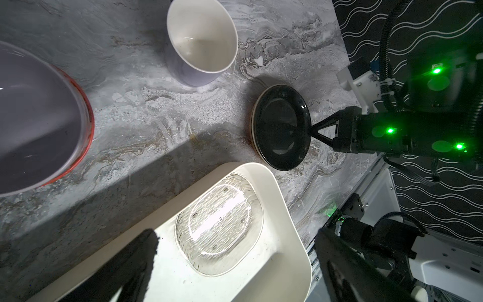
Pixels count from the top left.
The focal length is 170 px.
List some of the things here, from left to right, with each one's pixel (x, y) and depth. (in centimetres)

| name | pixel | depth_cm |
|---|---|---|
| white mug | [202, 44] | 27.5 |
| clear plastic container | [215, 233] | 29.1 |
| white plastic tray | [278, 268] | 33.6 |

